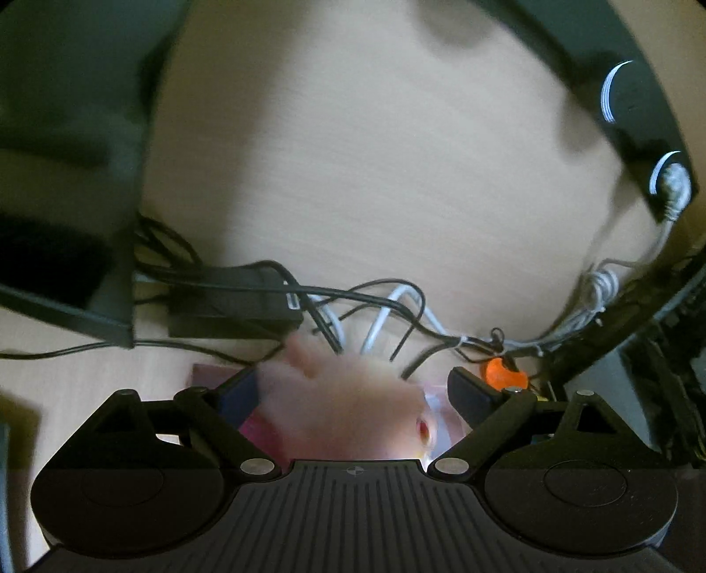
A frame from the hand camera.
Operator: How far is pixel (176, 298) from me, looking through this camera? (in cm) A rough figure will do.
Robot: 23 centimeters
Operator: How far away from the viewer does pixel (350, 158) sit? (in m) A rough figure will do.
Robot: 0.22 meters
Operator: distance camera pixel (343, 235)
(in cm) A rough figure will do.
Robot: 27 centimeters
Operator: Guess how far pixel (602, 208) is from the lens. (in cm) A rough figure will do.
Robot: 28 centimeters
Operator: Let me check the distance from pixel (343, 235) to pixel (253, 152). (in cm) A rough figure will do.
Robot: 10 centimeters
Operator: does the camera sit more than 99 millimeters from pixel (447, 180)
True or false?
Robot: True
